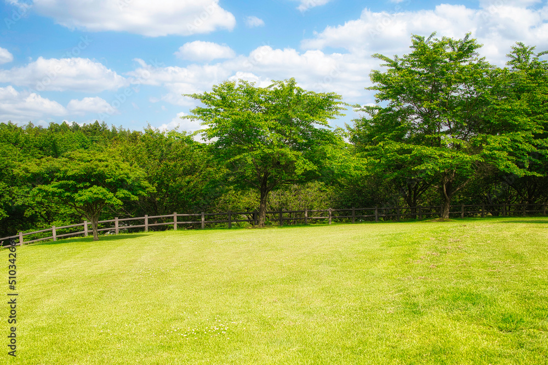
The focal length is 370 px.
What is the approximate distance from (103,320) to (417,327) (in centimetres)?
519

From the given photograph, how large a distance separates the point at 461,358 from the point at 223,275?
599 cm

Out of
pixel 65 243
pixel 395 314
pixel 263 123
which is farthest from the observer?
pixel 263 123

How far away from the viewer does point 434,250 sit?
997 centimetres

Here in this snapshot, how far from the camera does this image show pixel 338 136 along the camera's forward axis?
2525cm

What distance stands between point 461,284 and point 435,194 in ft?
95.3

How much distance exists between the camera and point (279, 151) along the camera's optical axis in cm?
2267

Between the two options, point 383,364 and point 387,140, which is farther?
point 387,140

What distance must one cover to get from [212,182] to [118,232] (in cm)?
679

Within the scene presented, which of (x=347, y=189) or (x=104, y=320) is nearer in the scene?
(x=104, y=320)

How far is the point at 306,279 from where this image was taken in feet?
28.1

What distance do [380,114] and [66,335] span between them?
25240mm

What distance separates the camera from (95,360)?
4.88 m

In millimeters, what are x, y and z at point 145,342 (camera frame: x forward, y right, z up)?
(5371, -1891, -2359)

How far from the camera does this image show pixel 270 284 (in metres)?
8.22

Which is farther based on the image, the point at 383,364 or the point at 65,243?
the point at 65,243

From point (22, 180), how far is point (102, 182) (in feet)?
67.8

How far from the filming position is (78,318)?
6469 millimetres

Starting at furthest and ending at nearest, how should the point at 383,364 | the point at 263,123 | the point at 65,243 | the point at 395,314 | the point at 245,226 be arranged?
the point at 245,226 > the point at 263,123 > the point at 65,243 > the point at 395,314 > the point at 383,364

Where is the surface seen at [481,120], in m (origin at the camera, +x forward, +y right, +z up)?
(25.55, 14.55, 4.31)

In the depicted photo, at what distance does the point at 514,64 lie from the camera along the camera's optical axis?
93.9ft

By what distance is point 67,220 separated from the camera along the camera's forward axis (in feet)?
108

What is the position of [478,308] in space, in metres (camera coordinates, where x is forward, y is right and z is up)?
(5.81, 3.25, -2.00)
